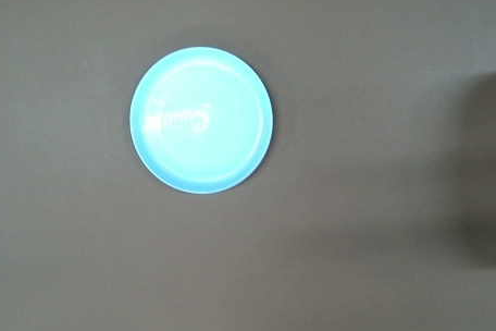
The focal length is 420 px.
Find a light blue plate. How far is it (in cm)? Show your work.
Pixel: (202, 115)
Edges: (201, 47), (201, 193)
Size in pixels = 193 - 47 = 146 px
Actual size: about 18.7 cm
Distance = focal length * actual size / size in pixels = 420 * 18.7 / 146 = 53.8 cm
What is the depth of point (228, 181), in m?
0.562
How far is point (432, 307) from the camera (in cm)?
58.4
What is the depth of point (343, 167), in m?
0.559
